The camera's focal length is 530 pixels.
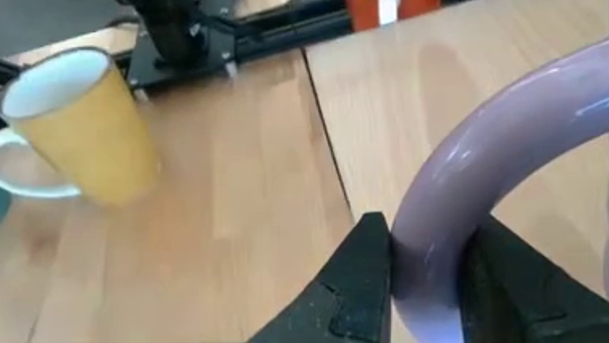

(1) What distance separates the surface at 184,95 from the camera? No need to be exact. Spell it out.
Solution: Fifty-nine centimetres.
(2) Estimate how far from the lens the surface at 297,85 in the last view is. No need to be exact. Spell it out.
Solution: Fifty-five centimetres.
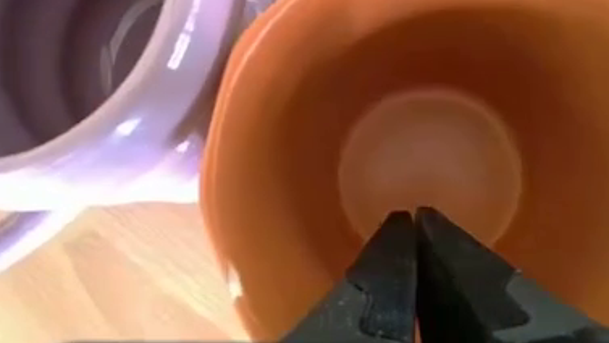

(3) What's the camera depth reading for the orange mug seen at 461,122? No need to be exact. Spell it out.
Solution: Fourteen centimetres.
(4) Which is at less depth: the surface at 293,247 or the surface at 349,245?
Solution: The surface at 293,247.
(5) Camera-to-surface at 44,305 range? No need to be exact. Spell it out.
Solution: Thirty-seven centimetres.
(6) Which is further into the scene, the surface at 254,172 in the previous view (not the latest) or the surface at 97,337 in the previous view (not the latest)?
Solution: The surface at 254,172 in the previous view (not the latest).
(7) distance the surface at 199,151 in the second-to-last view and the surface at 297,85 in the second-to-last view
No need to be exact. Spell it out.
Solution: Twelve centimetres.
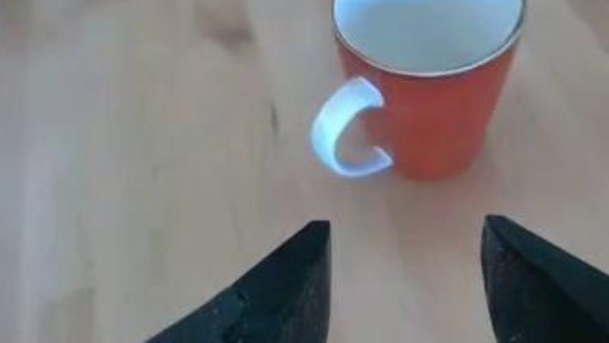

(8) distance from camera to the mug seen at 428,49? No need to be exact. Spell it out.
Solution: Twenty-four centimetres.
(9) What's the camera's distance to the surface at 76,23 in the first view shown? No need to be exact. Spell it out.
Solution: Two hundred seventy-three centimetres.
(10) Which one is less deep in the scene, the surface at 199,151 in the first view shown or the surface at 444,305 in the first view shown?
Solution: The surface at 444,305 in the first view shown.
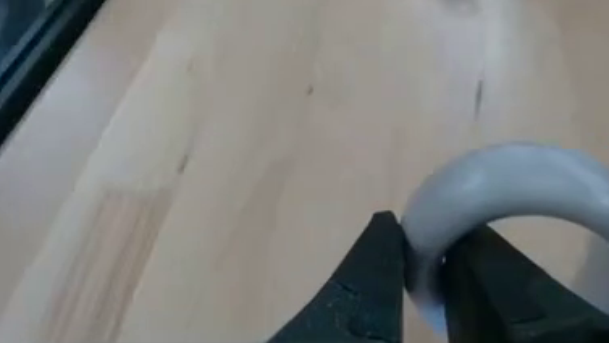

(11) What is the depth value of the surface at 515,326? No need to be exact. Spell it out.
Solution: Six centimetres.
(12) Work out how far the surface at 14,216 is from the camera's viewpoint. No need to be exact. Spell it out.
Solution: Twenty-four centimetres.
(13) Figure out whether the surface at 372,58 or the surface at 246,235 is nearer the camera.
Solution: The surface at 246,235.
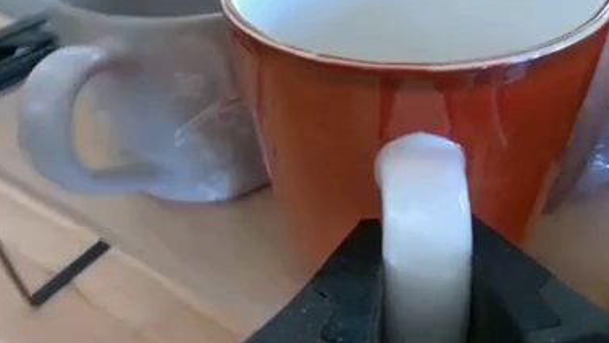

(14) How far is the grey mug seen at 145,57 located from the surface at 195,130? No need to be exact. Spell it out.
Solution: Three centimetres.
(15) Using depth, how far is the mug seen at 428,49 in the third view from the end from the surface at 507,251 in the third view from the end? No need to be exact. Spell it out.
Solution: Seventeen centimetres.
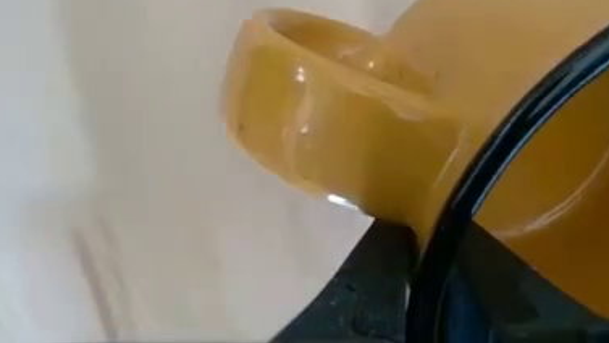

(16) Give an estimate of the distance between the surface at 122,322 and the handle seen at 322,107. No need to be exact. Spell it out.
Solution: Twenty-two centimetres.
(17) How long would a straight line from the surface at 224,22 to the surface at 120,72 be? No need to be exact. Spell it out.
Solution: Five centimetres.
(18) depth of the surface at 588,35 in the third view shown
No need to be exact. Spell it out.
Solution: Thirty-six centimetres.
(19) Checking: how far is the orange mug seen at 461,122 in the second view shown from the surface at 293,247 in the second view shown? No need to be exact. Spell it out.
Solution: Six centimetres.
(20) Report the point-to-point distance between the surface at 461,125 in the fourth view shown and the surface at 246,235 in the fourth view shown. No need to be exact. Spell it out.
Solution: Twelve centimetres.
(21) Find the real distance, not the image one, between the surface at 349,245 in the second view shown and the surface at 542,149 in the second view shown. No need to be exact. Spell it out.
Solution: Six centimetres.
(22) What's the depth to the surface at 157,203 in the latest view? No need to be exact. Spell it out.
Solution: Twenty-six centimetres.
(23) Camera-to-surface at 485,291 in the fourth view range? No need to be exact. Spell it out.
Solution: Seven centimetres.
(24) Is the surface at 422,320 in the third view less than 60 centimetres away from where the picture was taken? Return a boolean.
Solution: True
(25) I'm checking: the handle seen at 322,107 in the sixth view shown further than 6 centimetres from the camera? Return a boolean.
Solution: True
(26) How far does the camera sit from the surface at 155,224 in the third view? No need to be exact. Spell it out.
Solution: Thirty-five centimetres.
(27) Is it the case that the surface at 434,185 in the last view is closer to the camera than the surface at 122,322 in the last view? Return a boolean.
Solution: True
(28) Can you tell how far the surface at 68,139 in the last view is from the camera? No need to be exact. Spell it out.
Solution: Twenty-six centimetres.
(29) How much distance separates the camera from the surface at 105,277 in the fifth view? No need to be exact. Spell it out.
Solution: Thirty-nine centimetres.
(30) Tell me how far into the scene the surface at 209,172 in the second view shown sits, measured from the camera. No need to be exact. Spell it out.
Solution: Nine centimetres.
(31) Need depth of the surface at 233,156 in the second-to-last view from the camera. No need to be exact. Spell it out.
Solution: Twenty-one centimetres.
